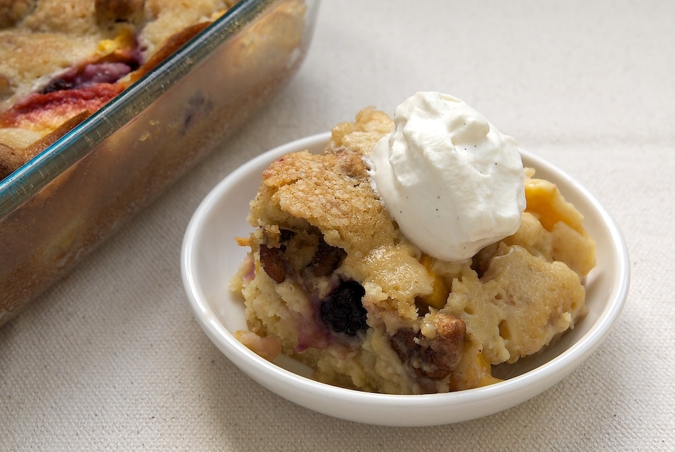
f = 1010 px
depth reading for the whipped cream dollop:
29.2 centimeters
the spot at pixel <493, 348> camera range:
29.3 centimeters
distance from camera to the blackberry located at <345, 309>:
30.3 centimeters
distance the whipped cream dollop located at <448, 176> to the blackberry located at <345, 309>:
5.0 centimeters
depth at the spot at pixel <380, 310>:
29.1 centimeters
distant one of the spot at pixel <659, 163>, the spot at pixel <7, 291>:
the spot at pixel <659, 163>
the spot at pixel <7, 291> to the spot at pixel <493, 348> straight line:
15.7 centimeters
